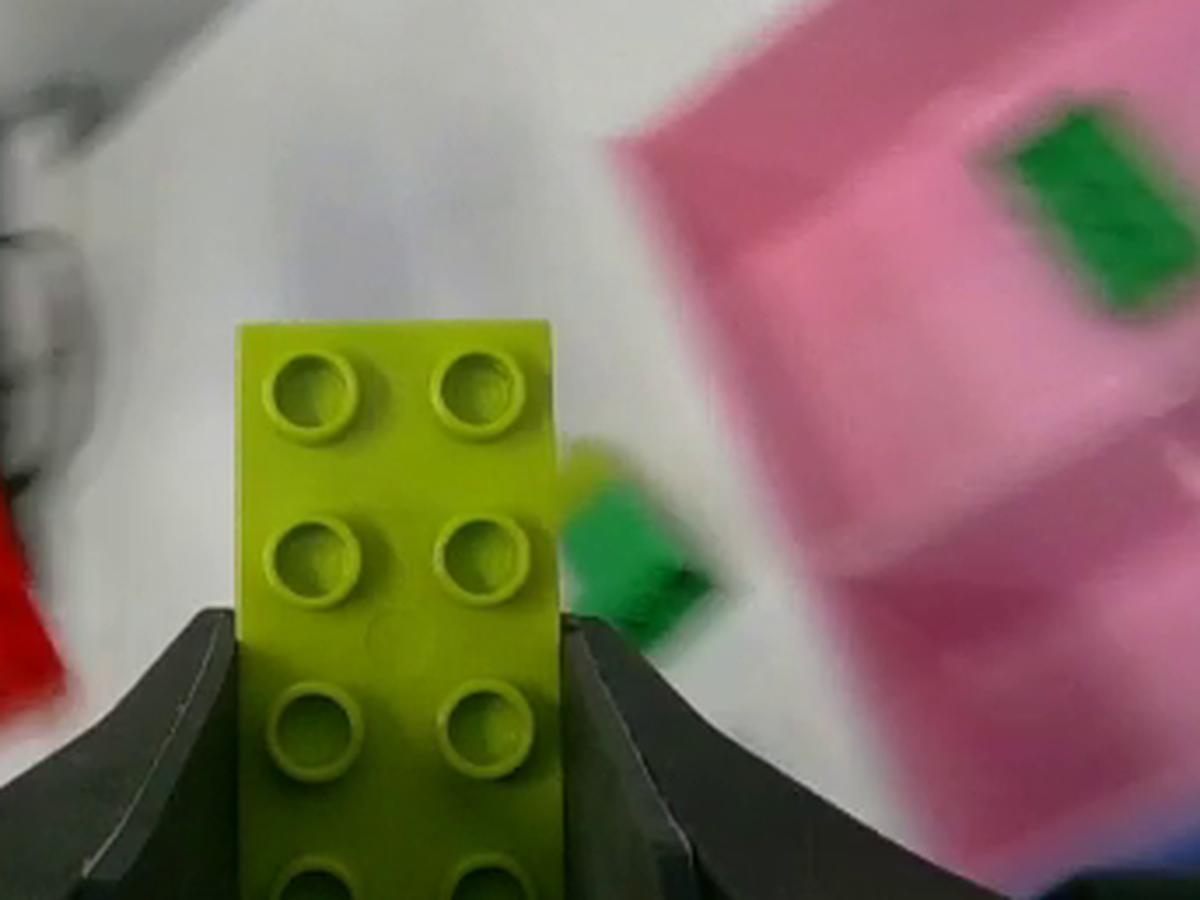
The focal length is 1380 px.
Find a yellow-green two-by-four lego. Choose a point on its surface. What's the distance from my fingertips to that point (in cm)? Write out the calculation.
Where the fingertips would meet: pixel (401, 648), depth ≈ 14.9 cm
Yellow-green two-by-four lego: pixel (397, 446), depth ≈ 13.3 cm
Ahead = object depth - fingertip depth = 13.3 - 14.9 = -1.6 cm
Right of the fingertips ≈ 0.0 cm
Down from the fingertips ≈ -2.2 cm
Distance = sqrt(ahead^2 + right^2 + down^2) = sqrt((-1.6)^2 + 0.0^2 + (-2.2)^2) = 2.7 cm
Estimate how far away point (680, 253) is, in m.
0.38
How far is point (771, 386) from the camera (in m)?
0.37
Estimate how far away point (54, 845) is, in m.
0.09
